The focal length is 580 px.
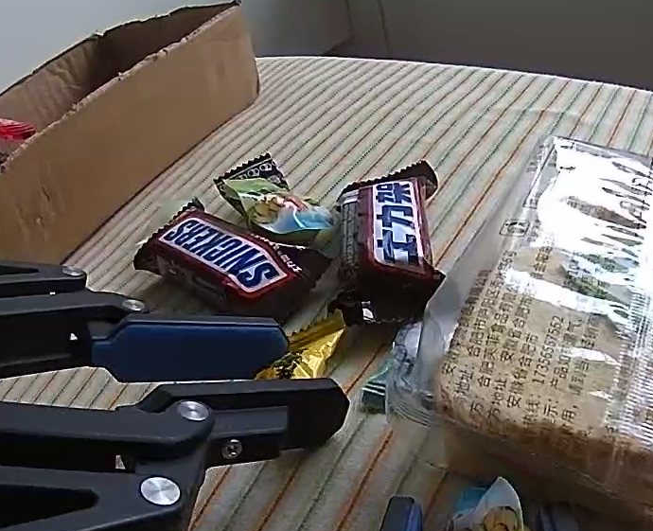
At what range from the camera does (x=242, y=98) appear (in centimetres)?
34.6

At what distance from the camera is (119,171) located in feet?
0.921

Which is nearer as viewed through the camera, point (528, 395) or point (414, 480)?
point (528, 395)

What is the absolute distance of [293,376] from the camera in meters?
0.170

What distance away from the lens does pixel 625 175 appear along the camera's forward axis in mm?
150

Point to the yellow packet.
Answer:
[302,349]

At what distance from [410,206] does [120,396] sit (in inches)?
4.64

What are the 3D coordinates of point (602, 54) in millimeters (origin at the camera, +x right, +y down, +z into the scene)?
(313, -270, 620)

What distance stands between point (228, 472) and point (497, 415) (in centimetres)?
8.0

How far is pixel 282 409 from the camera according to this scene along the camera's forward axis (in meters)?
0.136

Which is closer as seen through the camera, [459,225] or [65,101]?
[459,225]

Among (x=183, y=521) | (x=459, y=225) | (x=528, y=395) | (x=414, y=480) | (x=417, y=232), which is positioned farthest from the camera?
(x=459, y=225)

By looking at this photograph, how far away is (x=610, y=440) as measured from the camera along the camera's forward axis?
0.097m

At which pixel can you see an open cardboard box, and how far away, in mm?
(89,150), 259 mm

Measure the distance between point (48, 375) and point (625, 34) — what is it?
2.186 feet

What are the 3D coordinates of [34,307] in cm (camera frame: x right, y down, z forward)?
(-7.7, 0.7, 13.8)

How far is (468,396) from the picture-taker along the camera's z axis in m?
0.115

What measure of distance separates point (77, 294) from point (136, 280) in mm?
86

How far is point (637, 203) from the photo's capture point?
0.461ft
